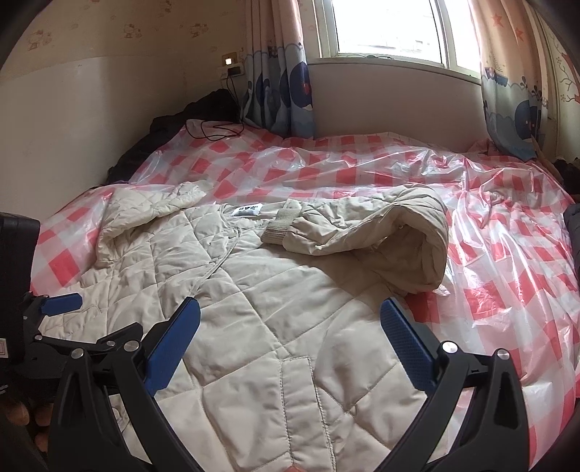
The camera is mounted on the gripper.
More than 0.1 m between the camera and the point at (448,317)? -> Yes
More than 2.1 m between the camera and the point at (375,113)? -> No
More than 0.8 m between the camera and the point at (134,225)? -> No
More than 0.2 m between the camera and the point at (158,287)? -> Yes
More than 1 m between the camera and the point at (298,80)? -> No
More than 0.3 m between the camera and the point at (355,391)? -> No
